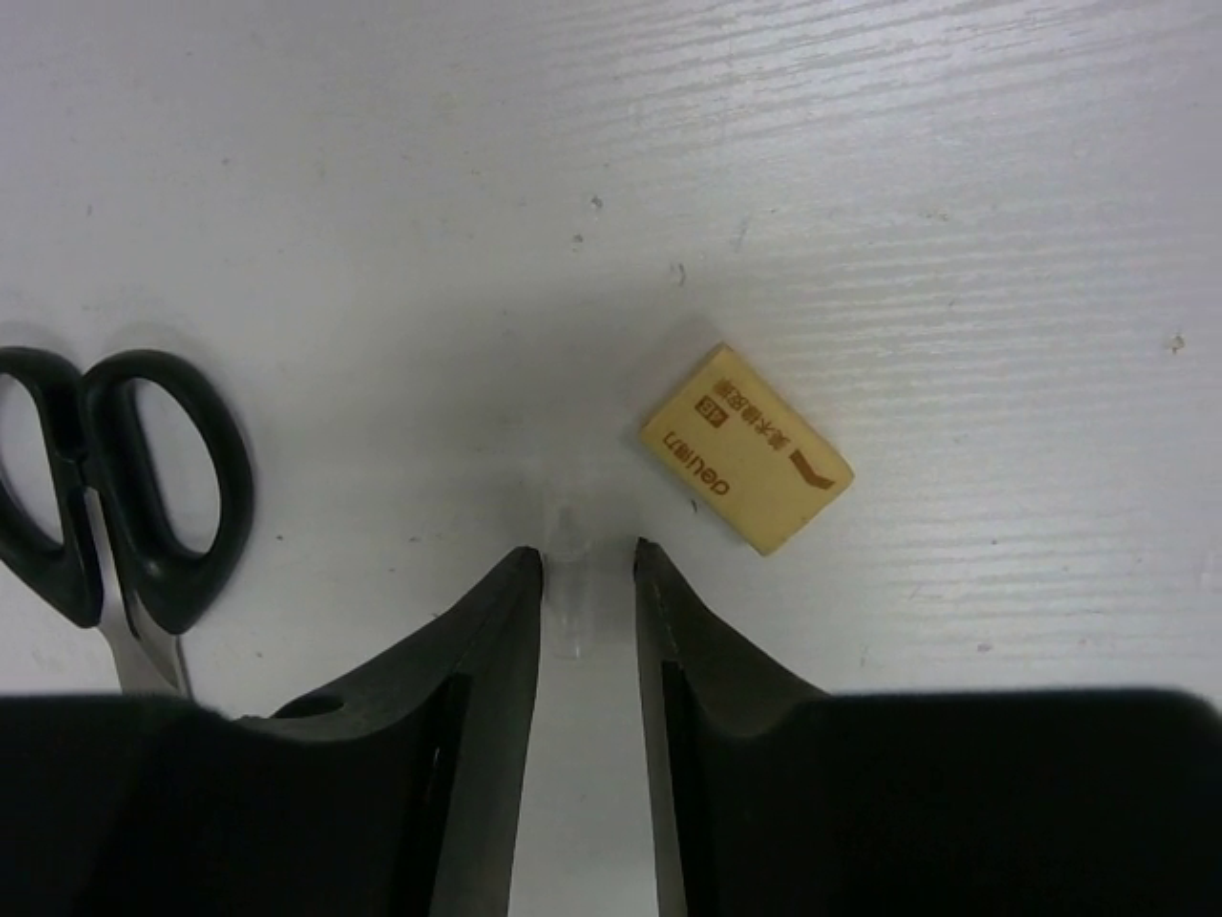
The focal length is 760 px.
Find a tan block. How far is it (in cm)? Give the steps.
Pixel: (745, 447)
Edge pixels: (677, 386), (812, 519)
Size in pixels = √((812 − 677)² + (519 − 386)²) = 190 px
True size ≈ 3.3 cm
Distance from the camera = focal length × true size / size in pixels = 760 × 3.3 / 190 = 13.2 cm
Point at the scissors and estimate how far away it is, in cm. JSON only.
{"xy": [117, 488], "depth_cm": 15.2}
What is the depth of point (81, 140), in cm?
13.9
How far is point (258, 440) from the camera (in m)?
0.153
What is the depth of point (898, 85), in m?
0.120
